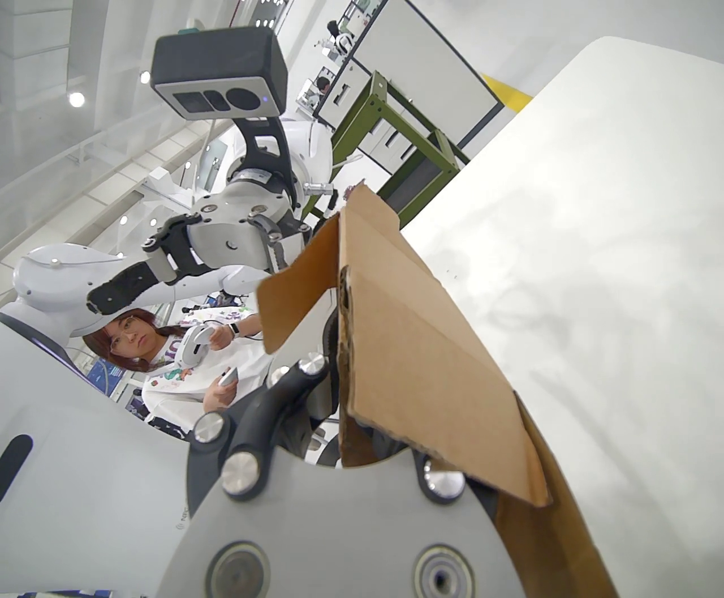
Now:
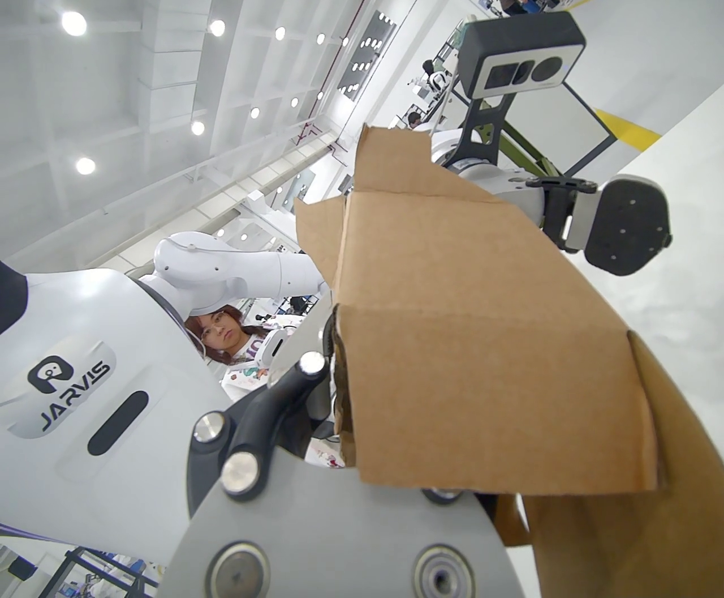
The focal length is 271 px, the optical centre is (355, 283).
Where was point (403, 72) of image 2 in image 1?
[310, 31]
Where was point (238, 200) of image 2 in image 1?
[138, 181]
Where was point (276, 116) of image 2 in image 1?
hidden
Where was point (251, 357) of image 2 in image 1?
[171, 359]
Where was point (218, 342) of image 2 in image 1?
[132, 350]
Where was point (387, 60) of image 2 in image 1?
[292, 17]
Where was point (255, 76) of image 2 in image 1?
[141, 34]
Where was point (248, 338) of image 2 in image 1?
[164, 340]
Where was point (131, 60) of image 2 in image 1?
out of view
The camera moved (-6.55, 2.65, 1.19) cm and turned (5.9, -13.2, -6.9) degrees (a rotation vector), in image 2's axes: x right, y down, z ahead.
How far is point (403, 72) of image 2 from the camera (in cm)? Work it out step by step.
In image 1: (310, 31)
Lens distortion: too large to triangulate
Depth by eye ≈ 531.1 cm
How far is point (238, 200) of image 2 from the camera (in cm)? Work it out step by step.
In image 1: (138, 181)
Lens distortion: too large to triangulate
Depth by eye ≈ 580.5 cm
